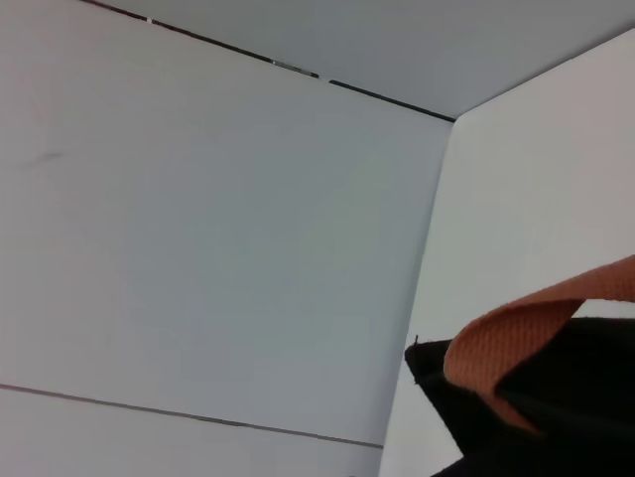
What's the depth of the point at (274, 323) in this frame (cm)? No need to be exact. 68 cm
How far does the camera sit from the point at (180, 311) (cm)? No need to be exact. 66 cm
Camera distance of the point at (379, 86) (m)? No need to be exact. 0.68 m
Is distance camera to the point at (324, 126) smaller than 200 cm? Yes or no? yes
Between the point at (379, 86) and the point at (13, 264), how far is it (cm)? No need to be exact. 43 cm
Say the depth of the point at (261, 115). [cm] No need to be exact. 68 cm
